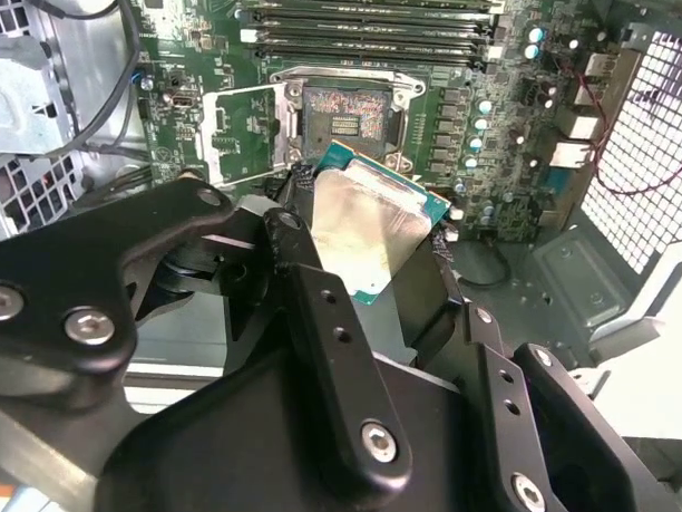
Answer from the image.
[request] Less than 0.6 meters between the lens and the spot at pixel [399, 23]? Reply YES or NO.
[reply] YES
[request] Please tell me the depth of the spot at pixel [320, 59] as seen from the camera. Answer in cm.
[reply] about 28.0 centimeters
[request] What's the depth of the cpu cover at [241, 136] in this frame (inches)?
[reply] about 12.3 inches
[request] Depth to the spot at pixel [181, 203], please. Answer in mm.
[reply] about 95 millimeters
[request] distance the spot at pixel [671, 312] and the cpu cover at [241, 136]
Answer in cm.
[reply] about 27.9 centimeters
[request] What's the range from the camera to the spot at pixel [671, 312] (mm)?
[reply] about 228 millimeters
